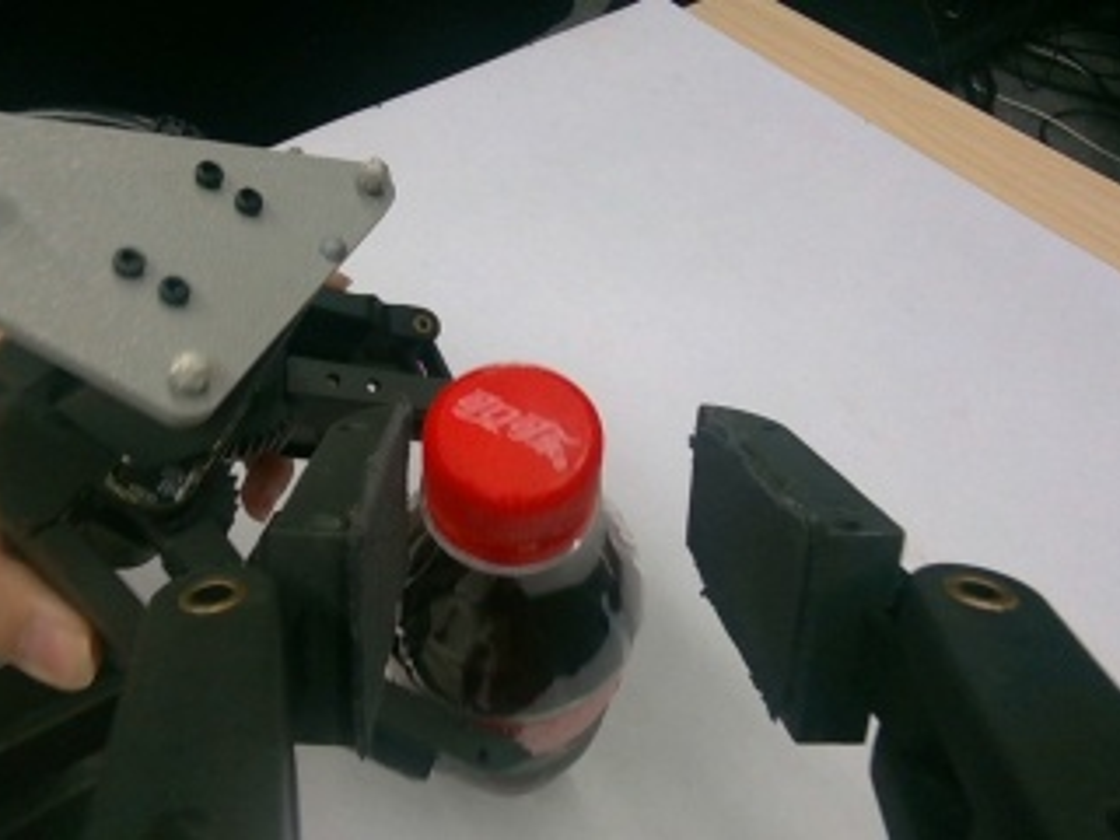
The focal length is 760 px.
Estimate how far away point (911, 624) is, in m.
0.068
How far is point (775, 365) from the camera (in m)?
0.366
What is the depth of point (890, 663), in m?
0.073
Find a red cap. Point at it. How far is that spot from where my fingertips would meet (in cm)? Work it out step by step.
Where the fingertips would meet: at (545, 463), depth ≈ 11.2 cm
Red cap: at (509, 460), depth ≈ 12.3 cm
Ahead = object depth - fingertip depth = 12.3 - 11.2 = 1.1 cm
Right of the fingertips ≈ -0.5 cm
Down from the fingertips ≈ 0.0 cm
Distance = √(ahead² + right² + down²) = √(1.1² + (-0.5)² + 0.0²) = 1.2 cm
